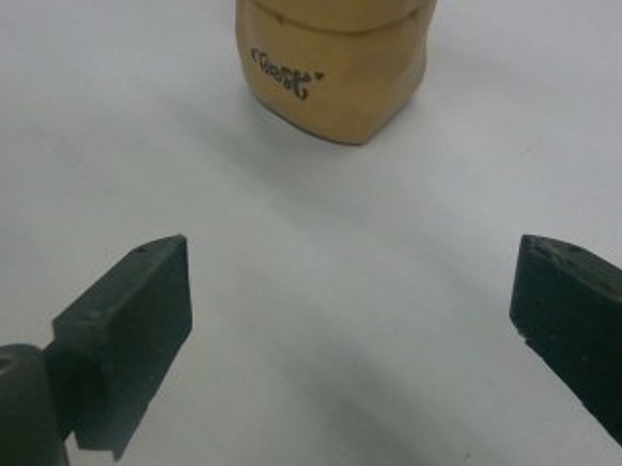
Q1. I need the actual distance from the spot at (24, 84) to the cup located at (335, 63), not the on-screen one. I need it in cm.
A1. 17.7 centimeters

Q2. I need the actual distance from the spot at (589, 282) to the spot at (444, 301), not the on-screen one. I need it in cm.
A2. 7.8 centimeters

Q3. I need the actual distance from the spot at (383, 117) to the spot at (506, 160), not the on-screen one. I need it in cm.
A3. 5.6 centimeters

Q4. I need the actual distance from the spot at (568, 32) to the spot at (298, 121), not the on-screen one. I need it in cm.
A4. 15.9 centimeters

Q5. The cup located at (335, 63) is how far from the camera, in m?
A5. 0.152 meters

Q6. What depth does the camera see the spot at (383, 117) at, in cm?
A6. 18.1 centimeters

